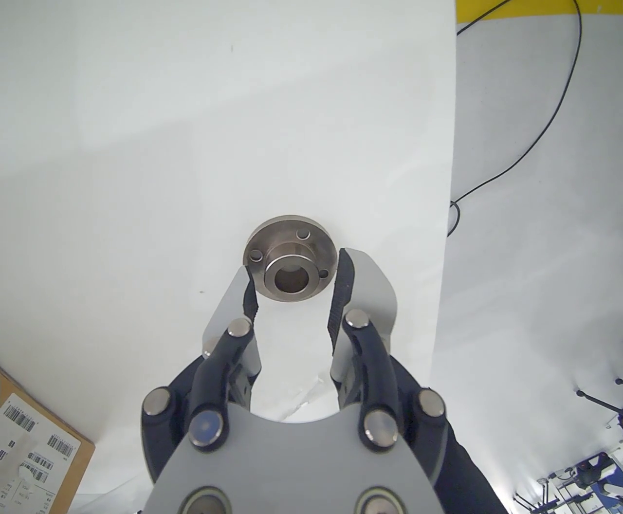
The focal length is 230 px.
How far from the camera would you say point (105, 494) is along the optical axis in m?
0.329

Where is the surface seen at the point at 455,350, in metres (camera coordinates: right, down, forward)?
(0.777, 0.457, 1.115)

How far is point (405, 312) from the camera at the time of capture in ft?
0.562

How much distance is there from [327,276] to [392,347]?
0.347ft

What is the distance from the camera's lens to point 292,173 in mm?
119

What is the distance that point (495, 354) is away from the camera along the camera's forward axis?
3.735 feet

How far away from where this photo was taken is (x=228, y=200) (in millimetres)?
124

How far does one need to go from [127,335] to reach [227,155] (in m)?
0.150

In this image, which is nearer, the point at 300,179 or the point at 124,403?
the point at 300,179

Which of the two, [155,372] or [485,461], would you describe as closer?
[155,372]

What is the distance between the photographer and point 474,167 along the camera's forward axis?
71.7cm

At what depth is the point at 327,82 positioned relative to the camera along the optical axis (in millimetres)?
100

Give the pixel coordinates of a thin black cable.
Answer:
(547, 126)

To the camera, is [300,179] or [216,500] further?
[300,179]

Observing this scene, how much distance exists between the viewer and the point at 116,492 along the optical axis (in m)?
0.322

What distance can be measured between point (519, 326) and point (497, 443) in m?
1.282

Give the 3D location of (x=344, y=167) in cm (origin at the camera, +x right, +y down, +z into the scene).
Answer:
(2.3, -4.6, 11.9)

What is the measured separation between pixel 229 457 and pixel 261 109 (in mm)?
124
